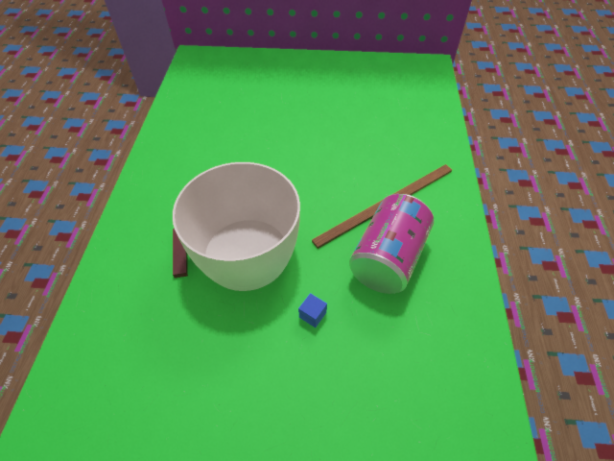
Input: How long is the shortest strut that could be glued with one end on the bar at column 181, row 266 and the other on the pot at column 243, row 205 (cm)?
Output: Approximately 1.8 centimeters
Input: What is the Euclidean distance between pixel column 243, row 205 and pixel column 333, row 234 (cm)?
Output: Approximately 13.1 centimeters
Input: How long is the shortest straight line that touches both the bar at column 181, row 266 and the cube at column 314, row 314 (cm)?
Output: Approximately 15.6 centimeters
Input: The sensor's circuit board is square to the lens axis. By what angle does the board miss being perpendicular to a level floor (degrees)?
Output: Approximately 54 degrees
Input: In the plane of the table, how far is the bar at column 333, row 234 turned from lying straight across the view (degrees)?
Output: Approximately 34 degrees
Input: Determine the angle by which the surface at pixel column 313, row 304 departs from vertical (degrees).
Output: Approximately 90 degrees
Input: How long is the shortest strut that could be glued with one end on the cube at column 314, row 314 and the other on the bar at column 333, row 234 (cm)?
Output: Approximately 8.0 centimeters
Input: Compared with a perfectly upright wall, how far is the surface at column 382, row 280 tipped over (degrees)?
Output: Approximately 0 degrees
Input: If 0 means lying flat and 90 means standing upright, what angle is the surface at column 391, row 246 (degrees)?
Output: Approximately 8 degrees
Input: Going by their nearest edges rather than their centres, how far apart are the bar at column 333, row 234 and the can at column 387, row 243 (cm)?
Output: Approximately 1.8 centimeters
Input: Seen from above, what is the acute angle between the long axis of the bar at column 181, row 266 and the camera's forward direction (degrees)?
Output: Approximately 10 degrees
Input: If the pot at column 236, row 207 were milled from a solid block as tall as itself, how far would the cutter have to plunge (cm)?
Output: Approximately 9.6 centimeters
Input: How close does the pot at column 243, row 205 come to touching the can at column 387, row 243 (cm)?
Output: Approximately 6.9 centimeters
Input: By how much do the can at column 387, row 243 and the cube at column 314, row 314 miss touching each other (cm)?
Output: Approximately 5.4 centimeters
